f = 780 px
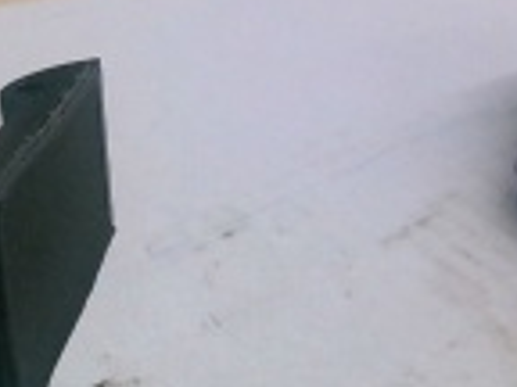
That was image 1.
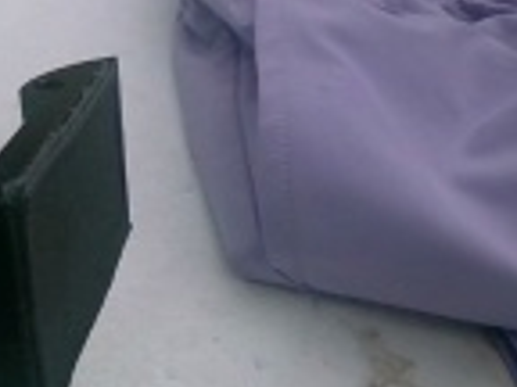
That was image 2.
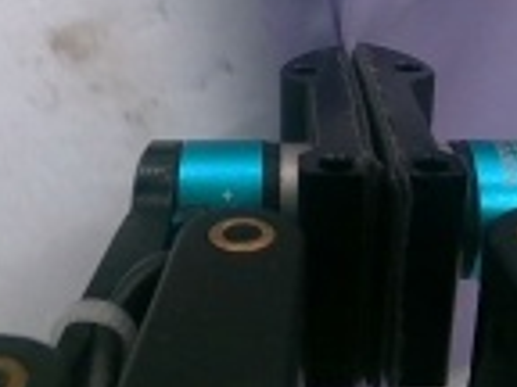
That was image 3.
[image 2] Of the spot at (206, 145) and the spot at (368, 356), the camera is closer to the spot at (368, 356).
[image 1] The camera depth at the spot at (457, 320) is ten inches.
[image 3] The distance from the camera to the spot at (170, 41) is five inches.
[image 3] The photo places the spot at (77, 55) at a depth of five inches.
